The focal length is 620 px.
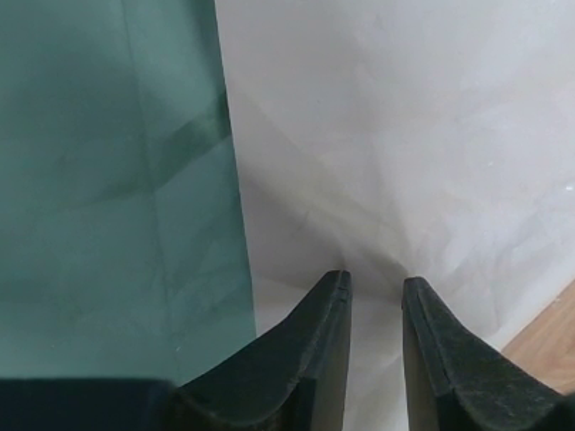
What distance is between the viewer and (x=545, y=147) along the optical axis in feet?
0.460

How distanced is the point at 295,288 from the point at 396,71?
2.19 inches

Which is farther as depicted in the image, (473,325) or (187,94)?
(473,325)

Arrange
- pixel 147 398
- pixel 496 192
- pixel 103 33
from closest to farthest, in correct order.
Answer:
1. pixel 147 398
2. pixel 103 33
3. pixel 496 192

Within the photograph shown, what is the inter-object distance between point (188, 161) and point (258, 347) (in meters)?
0.051

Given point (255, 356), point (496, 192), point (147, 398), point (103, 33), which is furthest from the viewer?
point (496, 192)

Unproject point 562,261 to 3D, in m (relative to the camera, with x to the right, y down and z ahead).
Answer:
(0.073, 0.012, 0.154)

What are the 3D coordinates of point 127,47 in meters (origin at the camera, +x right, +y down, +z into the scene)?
(-0.030, -0.032, 0.123)

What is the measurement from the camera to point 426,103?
0.432 feet

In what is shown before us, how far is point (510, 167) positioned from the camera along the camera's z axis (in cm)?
14.1

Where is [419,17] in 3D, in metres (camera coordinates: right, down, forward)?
(0.027, -0.041, 0.124)

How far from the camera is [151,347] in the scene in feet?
0.495

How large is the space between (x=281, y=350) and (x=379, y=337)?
6.8cm

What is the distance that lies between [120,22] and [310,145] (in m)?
0.044

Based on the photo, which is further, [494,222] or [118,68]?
[494,222]

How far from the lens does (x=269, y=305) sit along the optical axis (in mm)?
149

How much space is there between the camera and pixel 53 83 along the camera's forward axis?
0.409 feet

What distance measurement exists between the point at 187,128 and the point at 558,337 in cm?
11.6

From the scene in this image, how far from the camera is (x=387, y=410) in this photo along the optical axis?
0.167 m

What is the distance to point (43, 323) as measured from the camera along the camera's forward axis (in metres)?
0.145

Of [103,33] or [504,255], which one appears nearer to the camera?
[103,33]

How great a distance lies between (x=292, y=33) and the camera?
12.3 cm

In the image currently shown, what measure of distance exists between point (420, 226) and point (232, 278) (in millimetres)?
46
